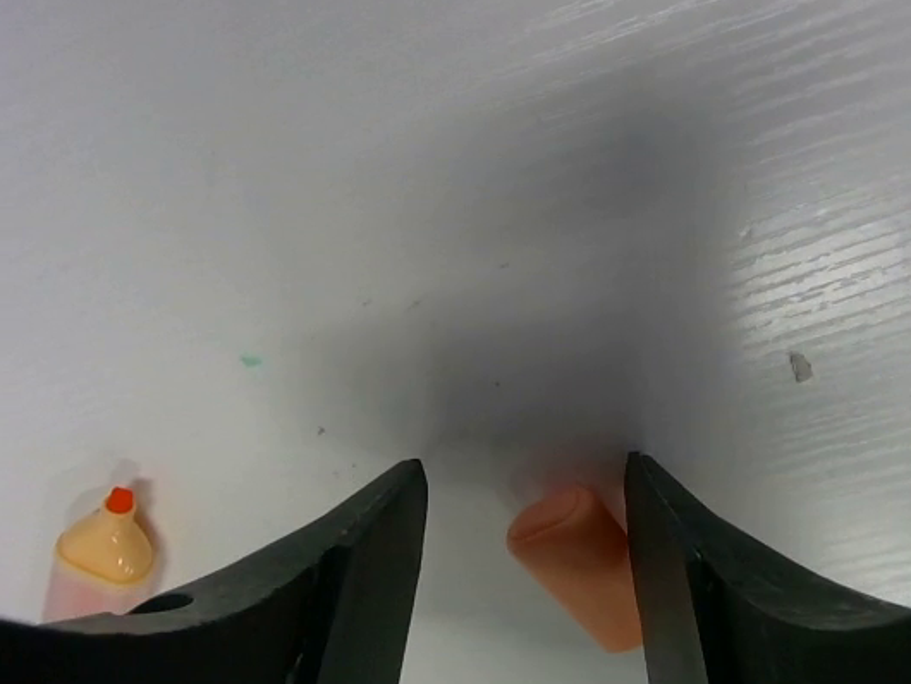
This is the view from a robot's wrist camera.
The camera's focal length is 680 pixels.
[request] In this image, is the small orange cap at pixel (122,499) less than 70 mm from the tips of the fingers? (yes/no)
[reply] No.
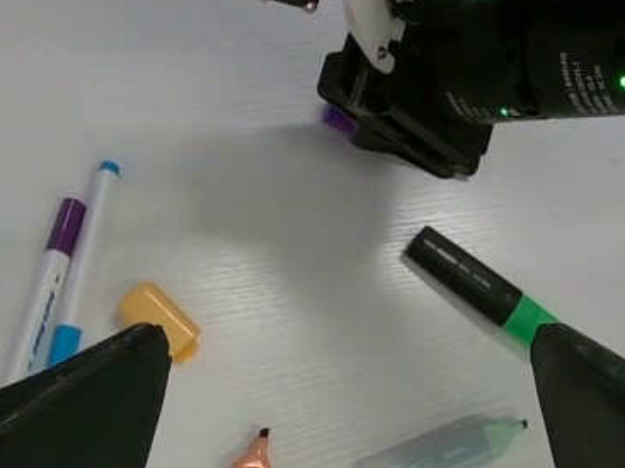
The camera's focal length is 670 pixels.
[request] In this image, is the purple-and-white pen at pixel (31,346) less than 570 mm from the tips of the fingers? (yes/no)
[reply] Yes.
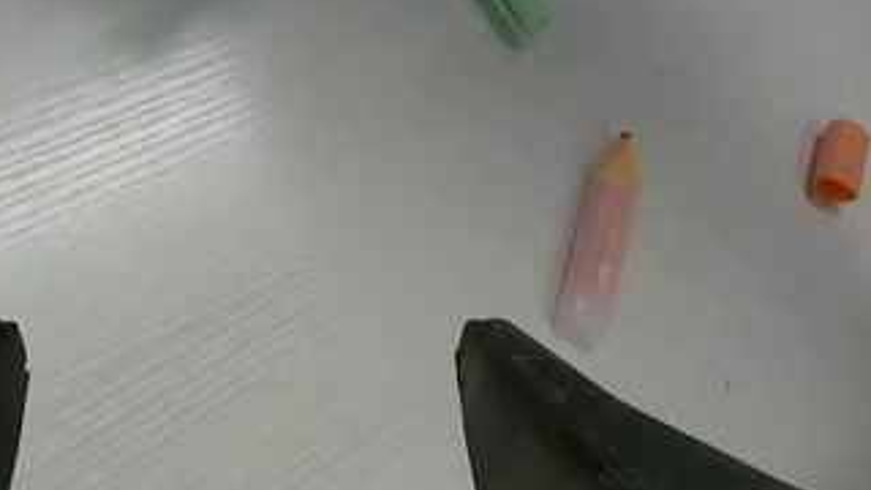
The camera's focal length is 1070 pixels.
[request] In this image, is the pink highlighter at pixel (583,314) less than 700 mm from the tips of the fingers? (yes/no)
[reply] Yes.
